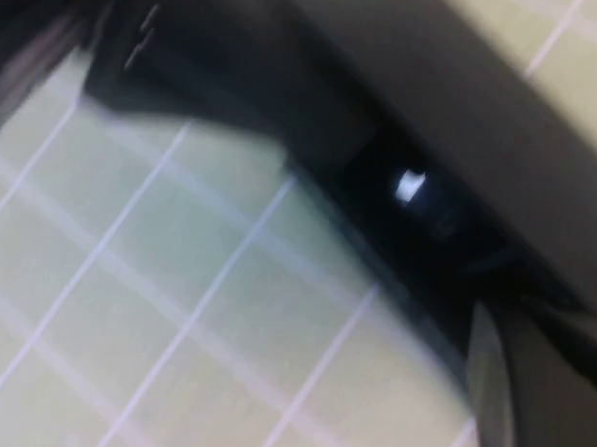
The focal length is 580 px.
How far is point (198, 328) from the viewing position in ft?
0.692

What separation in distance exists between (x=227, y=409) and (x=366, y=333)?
0.055m

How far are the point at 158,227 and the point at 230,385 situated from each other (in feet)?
0.217

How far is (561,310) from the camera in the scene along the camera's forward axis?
106 millimetres

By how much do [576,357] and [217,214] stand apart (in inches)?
5.86

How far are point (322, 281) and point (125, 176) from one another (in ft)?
0.300

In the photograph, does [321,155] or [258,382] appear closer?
[321,155]

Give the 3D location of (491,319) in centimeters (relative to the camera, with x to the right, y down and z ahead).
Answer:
(3.4, 1.7, 10.5)

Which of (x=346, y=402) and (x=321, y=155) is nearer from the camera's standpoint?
(x=321, y=155)

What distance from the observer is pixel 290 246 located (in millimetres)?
210

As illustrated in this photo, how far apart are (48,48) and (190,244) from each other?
0.106 metres

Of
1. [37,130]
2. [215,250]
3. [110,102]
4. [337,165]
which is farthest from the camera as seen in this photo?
[37,130]

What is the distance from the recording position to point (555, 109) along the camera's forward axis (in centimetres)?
20.0

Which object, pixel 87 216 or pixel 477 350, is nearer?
pixel 477 350

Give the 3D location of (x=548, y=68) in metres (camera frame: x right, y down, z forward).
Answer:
(0.085, -0.053, 0.203)

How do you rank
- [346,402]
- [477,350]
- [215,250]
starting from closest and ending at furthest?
[477,350]
[346,402]
[215,250]

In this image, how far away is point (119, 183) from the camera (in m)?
0.234

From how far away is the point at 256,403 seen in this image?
200 millimetres

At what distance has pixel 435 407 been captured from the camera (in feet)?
0.614

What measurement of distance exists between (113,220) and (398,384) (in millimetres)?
125

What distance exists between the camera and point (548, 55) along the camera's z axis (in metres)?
0.204

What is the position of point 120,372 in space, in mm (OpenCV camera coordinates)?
(-65, 54, 214)

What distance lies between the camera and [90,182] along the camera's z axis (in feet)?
0.780
